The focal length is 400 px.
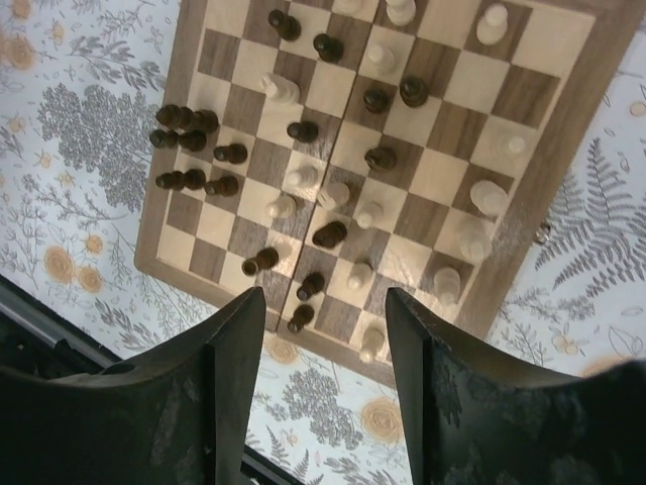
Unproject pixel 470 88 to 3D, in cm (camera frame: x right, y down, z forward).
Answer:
(8.9, -9.8, 24.3)

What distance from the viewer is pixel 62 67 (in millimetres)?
356

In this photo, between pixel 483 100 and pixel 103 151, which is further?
pixel 103 151

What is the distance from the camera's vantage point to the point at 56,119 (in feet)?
1.213

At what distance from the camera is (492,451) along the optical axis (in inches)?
2.37

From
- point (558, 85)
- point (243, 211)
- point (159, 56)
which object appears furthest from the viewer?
point (159, 56)

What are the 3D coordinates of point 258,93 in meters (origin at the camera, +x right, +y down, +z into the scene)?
(-0.049, -0.110, 0.282)

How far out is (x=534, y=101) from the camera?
9.23 inches

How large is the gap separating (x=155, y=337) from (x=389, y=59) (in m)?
0.328

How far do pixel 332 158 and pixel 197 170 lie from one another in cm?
10.8

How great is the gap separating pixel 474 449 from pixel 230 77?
0.940 feet

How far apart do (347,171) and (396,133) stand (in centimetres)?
4.1

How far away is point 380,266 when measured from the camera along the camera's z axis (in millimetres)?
283

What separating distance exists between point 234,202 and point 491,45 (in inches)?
7.99

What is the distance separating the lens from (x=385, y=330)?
0.959ft

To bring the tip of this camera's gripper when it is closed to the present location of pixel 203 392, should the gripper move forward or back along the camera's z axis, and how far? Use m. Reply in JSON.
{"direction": "back", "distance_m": 0.066}

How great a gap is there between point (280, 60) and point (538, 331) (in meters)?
0.267

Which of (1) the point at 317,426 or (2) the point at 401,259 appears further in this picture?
(1) the point at 317,426

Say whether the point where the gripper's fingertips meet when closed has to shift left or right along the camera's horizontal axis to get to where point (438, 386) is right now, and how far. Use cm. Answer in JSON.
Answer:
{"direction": "right", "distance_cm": 2.6}

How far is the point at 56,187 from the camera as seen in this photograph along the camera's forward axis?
387 millimetres

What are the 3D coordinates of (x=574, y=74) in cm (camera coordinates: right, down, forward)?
(14.3, -10.0, 22.6)

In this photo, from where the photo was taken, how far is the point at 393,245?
0.277 metres

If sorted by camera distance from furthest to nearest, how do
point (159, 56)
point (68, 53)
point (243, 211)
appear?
point (68, 53), point (159, 56), point (243, 211)

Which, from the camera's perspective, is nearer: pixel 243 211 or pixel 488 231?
pixel 488 231

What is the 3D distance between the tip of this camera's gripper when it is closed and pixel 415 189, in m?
0.143

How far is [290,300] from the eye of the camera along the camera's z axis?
30.9 centimetres

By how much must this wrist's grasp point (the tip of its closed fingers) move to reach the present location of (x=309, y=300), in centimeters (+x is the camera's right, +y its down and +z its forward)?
(-1.2, 2.2, 15.5)
